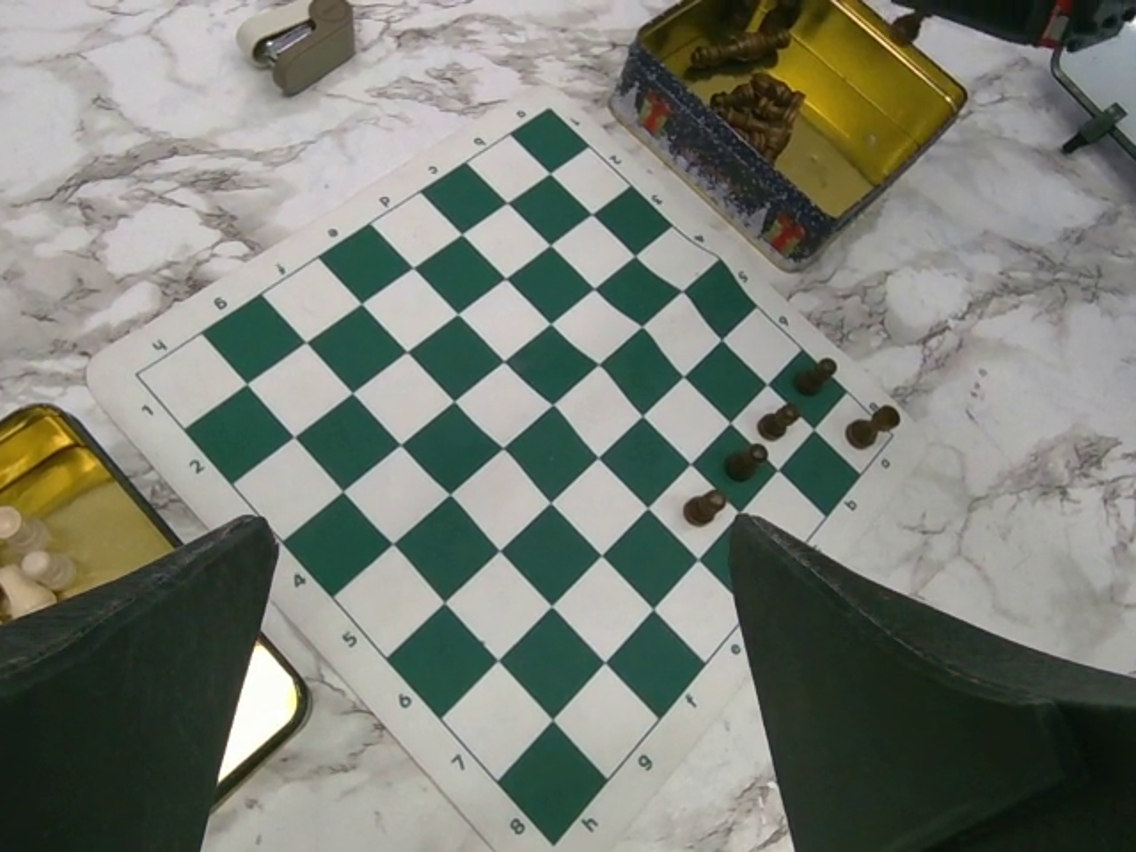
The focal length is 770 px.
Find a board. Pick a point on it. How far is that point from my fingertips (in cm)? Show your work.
Where the fingertips would meet: at (498, 532), depth ≈ 14.9 cm
Board: at (474, 377), depth ≈ 41.1 cm
Forward = object depth − fingertip depth = 41.1 − 14.9 = 26.2 cm
Right of the fingertips ≈ -2.5 cm
Down from the fingertips ≈ -5.0 cm
Total distance = √(forward² + right² + down²) = √(26.2² + (-2.5)² + (-5.0)²) = 26.8 cm
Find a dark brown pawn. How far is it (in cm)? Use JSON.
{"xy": [813, 380], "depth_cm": 44.3}
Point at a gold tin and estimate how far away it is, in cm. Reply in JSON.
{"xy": [34, 465], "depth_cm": 34.0}
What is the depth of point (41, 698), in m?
0.078
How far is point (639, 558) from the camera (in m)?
0.394
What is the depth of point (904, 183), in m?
0.536
